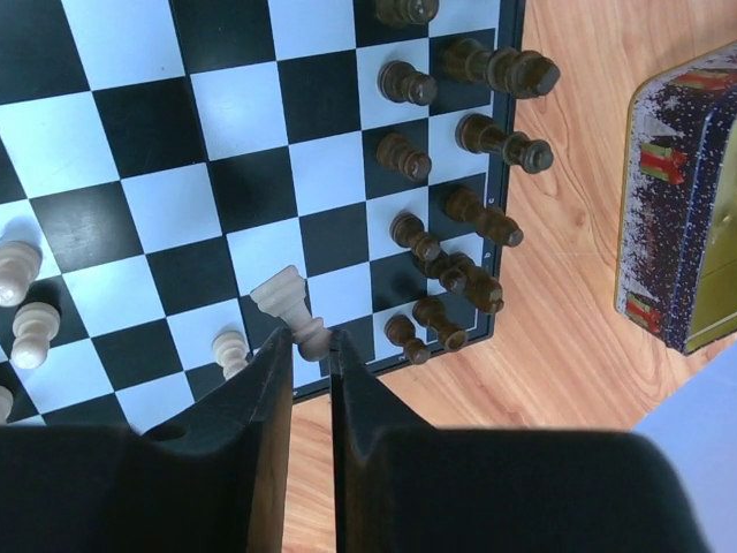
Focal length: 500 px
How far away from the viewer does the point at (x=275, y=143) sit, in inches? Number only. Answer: 7.6
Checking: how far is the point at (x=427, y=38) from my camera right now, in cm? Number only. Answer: 19.8
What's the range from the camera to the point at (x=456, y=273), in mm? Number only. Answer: 235
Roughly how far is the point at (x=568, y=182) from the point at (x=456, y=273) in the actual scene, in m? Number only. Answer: 0.105
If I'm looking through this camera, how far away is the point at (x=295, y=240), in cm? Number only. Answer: 21.7
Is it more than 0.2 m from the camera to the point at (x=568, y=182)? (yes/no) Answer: yes
